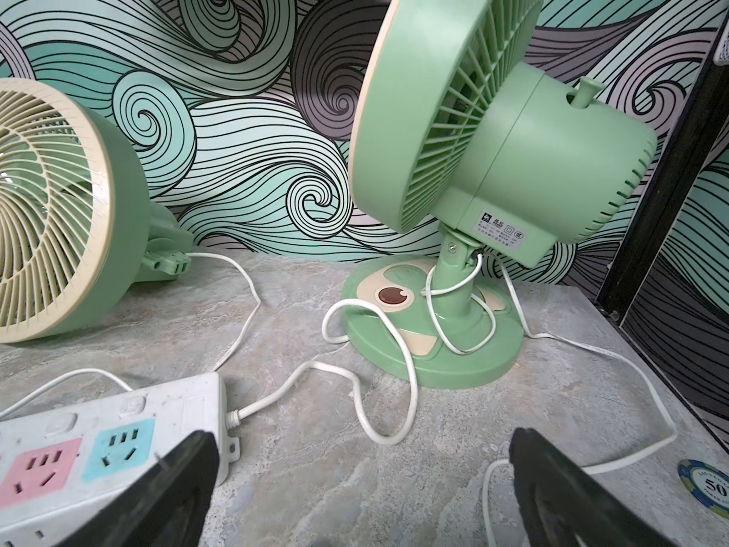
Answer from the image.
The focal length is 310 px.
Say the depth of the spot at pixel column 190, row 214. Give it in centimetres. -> ~52.3 centimetres.
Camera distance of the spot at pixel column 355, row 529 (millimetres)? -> ~206 millimetres.
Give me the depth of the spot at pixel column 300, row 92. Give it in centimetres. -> ~42.3 centimetres.
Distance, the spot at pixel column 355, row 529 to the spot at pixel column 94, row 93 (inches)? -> ~25.0 inches.
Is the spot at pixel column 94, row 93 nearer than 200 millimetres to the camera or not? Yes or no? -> No.
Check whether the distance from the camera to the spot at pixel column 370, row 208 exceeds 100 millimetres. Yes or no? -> Yes.
